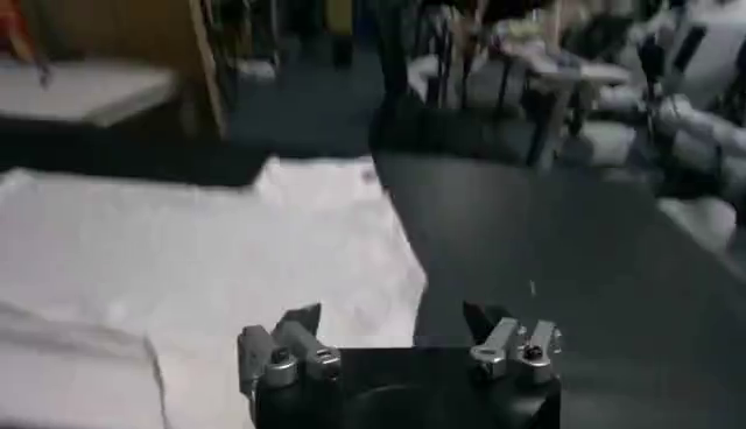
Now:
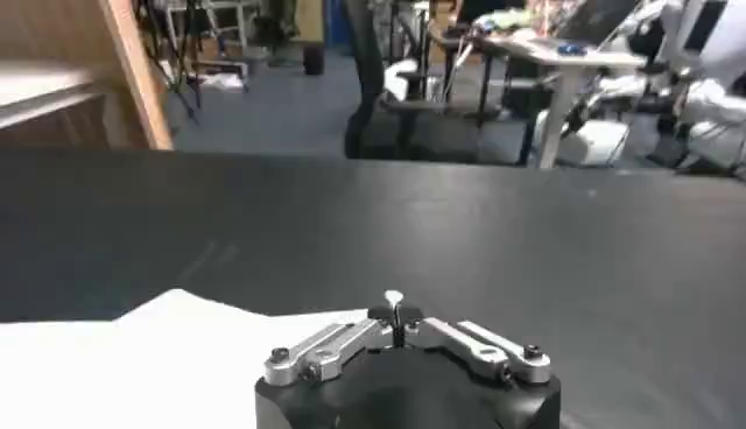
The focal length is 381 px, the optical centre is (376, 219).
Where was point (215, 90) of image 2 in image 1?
[250, 79]
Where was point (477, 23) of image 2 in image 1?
[494, 30]
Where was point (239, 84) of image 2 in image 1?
[272, 74]
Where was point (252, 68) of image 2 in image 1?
[284, 58]
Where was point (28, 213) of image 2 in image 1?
[192, 178]
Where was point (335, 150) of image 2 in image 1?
[360, 139]
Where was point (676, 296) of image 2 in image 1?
[548, 237]
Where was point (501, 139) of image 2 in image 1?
[513, 137]
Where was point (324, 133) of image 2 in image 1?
[350, 124]
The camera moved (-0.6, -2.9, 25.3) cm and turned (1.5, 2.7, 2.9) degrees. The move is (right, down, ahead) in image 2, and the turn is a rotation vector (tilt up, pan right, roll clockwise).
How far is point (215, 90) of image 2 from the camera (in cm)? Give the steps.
Same point in image 1: (250, 79)
Lens distortion: small
With the camera's turn undone = (250, 79) rotated by (-1.5, -2.7, -2.9) degrees = (224, 95)
Shift in x = 224 - 215 = 9 px, too small to triangulate
Estimated depth ≈ 418.9 cm
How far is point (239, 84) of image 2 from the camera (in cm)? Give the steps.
Same point in image 1: (272, 74)
Lens distortion: small
With the camera's turn undone = (272, 74) rotated by (-1.5, -2.7, -2.9) degrees = (246, 89)
Shift in x = 246 - 239 = 7 px, too small to triangulate
Estimated depth ≈ 426.0 cm
